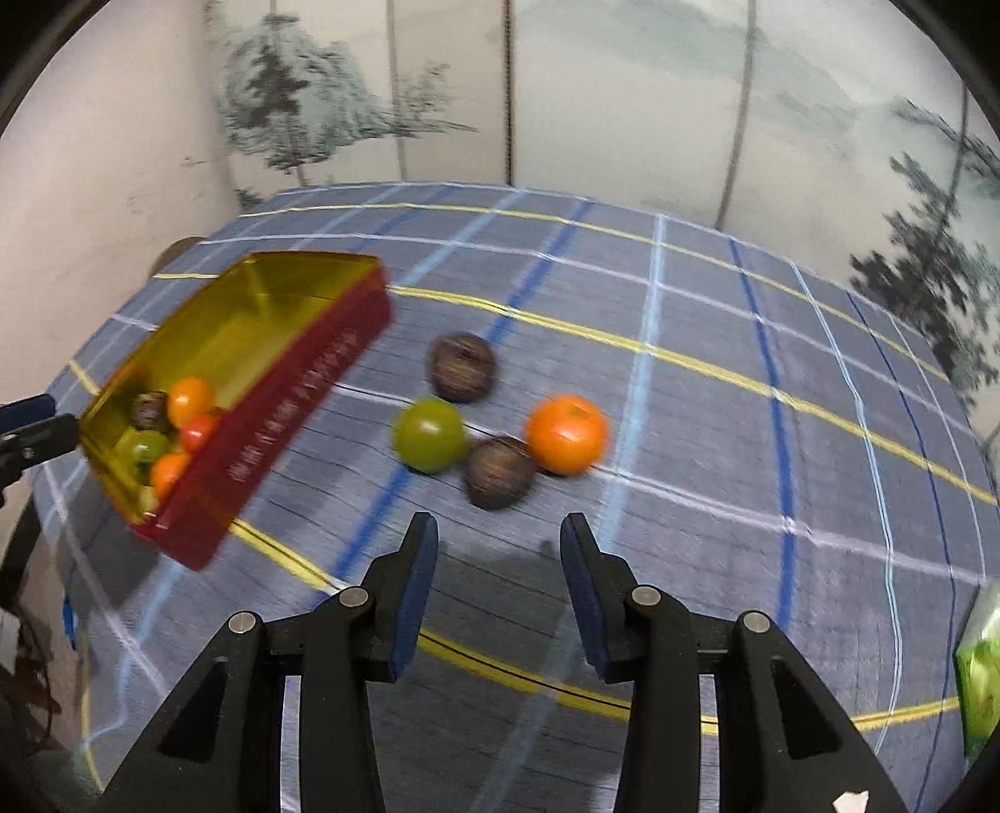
Input: Am I right that the green fruit located at (429,433) is wider than 1 centimetre? (yes/no)
Output: Yes
Input: The green fruit located at (429,433) — depth?
Output: It's about 17.3 centimetres away.
